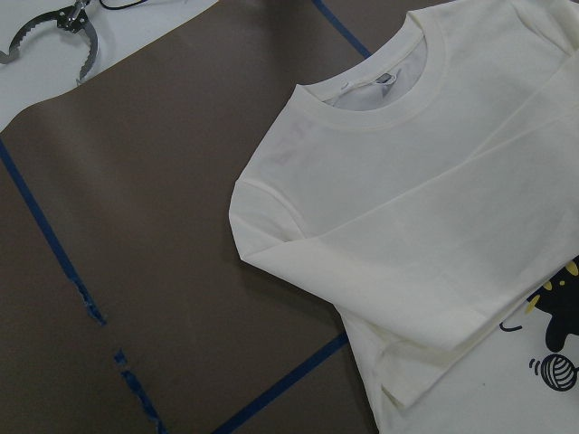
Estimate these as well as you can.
Q1. Give the depth of the point at x=533, y=291 relative to the camera. [centimeters] Number only.
A1. 39.6

Q2. distance camera the point at x=505, y=194
[centimeters] Number only.
A2. 42.6

Q3. Am I right that the point at x=96, y=19 is closer to the camera than the point at x=444, y=407, or not?
A3. no

Q4. What is the distance between the camera and the point at x=474, y=268 in centimeters? Number only.
A4. 40.4

